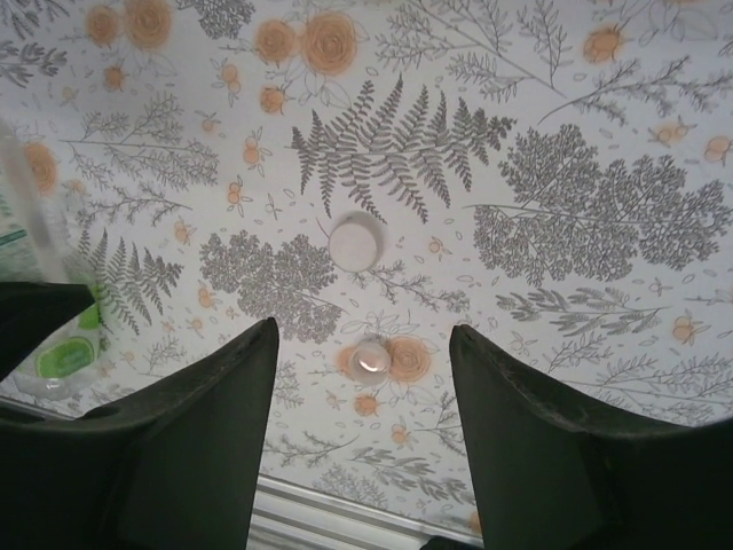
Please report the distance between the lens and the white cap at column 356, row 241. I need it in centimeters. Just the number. 32.8
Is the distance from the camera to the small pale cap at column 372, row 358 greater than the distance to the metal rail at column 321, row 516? no
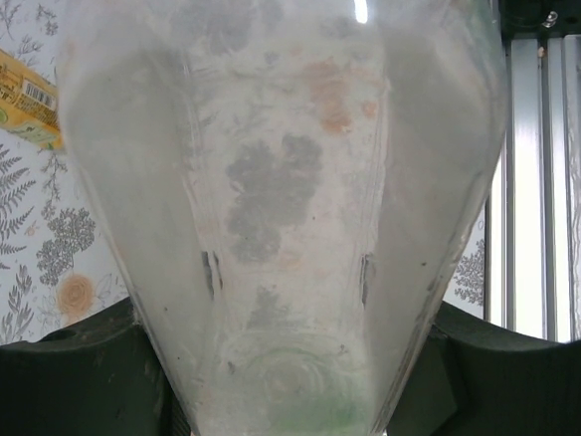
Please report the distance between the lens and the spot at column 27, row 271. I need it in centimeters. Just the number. 40.2
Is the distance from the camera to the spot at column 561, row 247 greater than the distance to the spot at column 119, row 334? yes
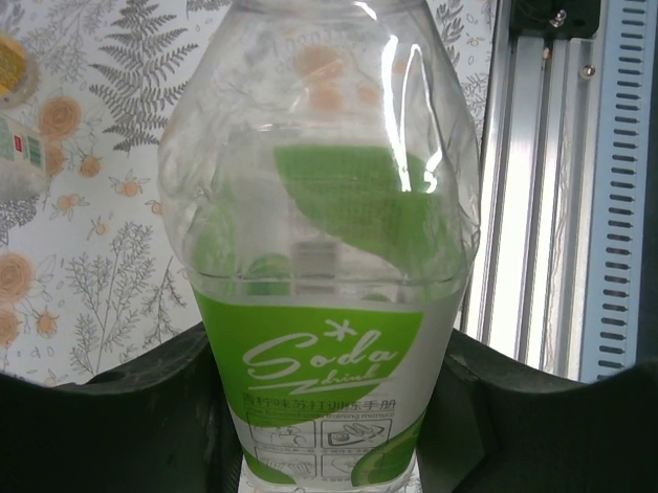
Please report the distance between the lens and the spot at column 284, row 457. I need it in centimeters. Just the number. 10.0
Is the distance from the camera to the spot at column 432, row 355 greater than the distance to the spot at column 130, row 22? no
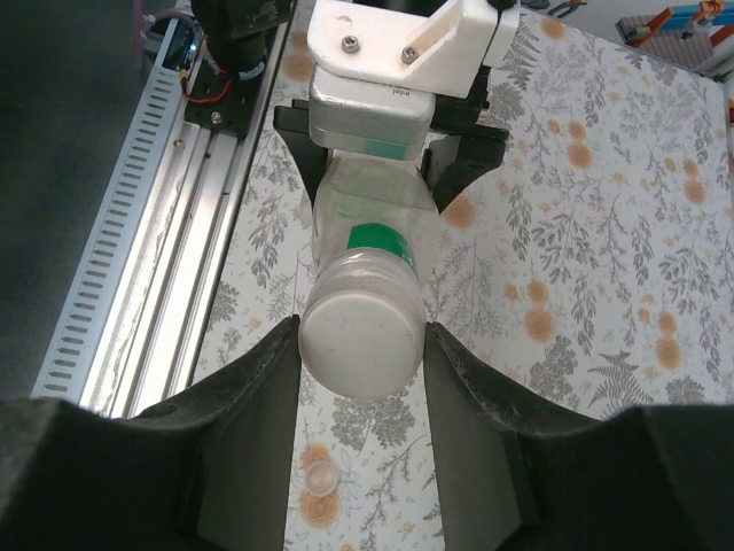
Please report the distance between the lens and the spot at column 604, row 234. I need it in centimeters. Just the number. 61.7
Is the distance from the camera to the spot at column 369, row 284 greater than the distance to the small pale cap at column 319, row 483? no
